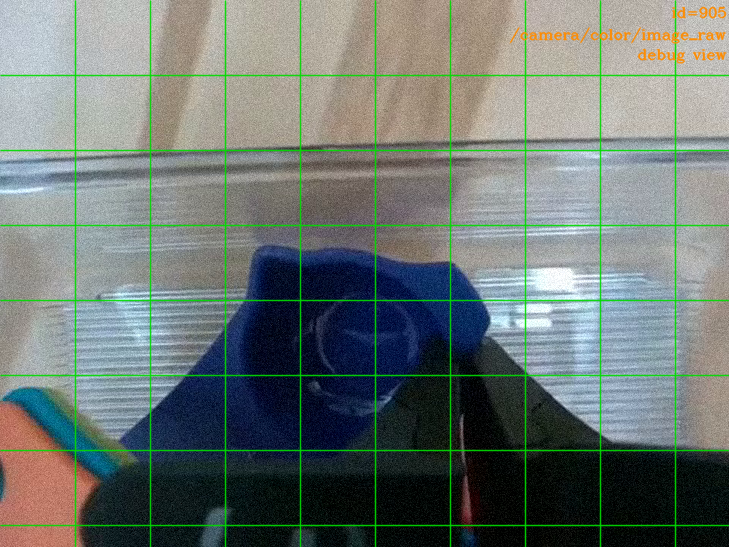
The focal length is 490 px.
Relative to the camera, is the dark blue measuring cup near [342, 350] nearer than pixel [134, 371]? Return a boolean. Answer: True
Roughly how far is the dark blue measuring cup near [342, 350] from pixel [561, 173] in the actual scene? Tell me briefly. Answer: I'd say 88 millimetres.
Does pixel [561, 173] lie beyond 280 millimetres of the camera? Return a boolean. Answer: False
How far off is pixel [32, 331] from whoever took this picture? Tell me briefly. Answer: Estimated at 166 millimetres.
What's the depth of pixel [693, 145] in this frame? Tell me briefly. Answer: Approximately 150 millimetres.
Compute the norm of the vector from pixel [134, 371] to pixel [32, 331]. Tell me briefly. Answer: Approximately 35 millimetres.
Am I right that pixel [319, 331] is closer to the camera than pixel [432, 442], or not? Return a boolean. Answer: False
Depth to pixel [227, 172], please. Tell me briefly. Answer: 159 millimetres.
